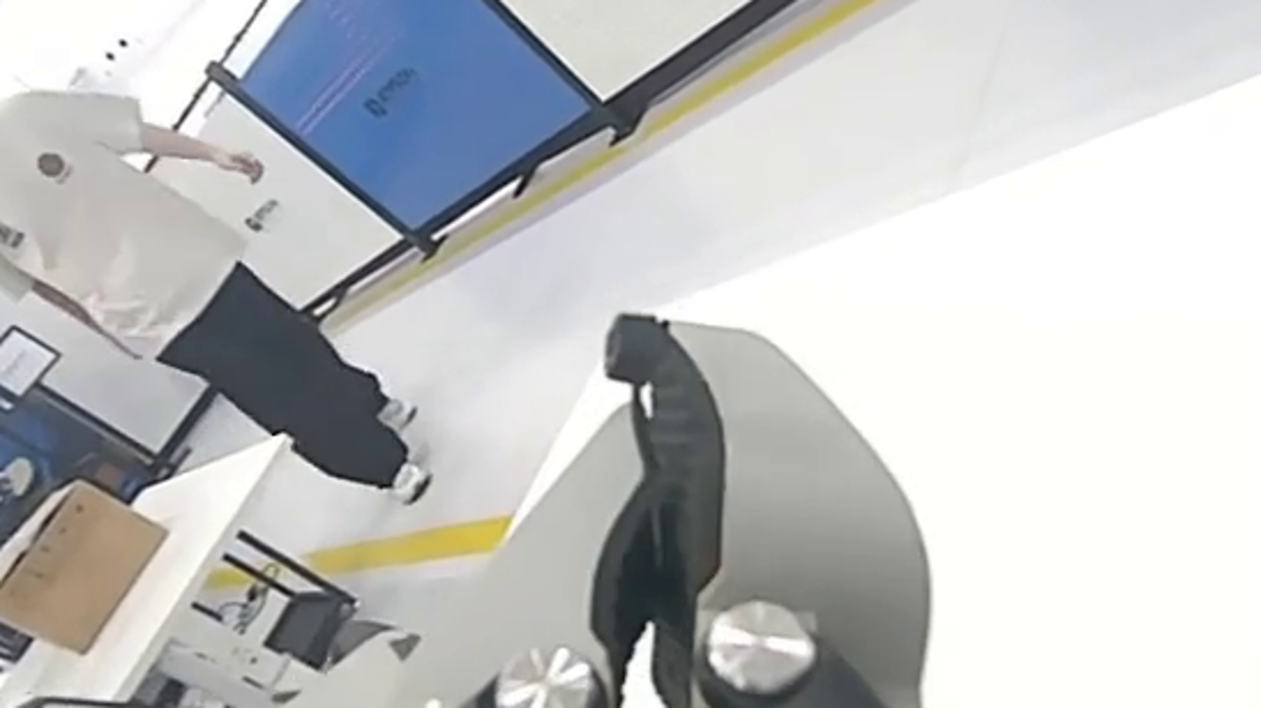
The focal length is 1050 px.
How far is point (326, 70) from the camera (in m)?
3.606
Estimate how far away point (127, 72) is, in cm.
483.3
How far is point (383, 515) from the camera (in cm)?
284.3
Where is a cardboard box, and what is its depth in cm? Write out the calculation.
Location: (61, 577)
Edges: (26, 634), (115, 499)
Size in the image = sqrt((115 - 26)^2 + (634 - 499)^2) = 162 px
Physical size: about 24.3 cm
Depth = focal length * physical size / size in the image = 1050 * 24.3 / 162 = 157.5 cm
